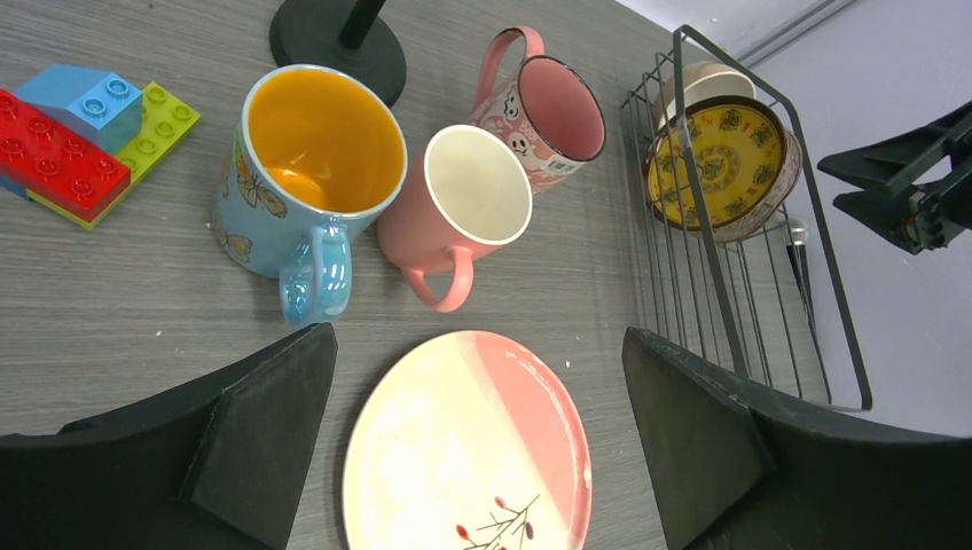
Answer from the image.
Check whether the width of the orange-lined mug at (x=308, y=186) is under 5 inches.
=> yes
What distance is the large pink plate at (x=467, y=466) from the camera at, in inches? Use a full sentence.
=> The distance between the lens and the large pink plate at (x=467, y=466) is 14.0 inches.
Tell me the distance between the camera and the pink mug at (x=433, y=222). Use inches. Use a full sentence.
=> The pink mug at (x=433, y=222) sits 11.8 inches from the camera.
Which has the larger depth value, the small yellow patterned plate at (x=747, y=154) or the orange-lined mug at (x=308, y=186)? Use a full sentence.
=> In terms of distance to the camera, between the small yellow patterned plate at (x=747, y=154) and the orange-lined mug at (x=308, y=186) the larger belongs to the small yellow patterned plate.
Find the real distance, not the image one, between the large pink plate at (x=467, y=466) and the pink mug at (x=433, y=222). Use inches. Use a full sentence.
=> The 3D distance between the large pink plate at (x=467, y=466) and the pink mug at (x=433, y=222) comes to 7.1 inches.
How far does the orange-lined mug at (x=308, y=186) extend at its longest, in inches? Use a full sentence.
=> The physical length of the orange-lined mug at (x=308, y=186) comes to roughly 5.1 inches.
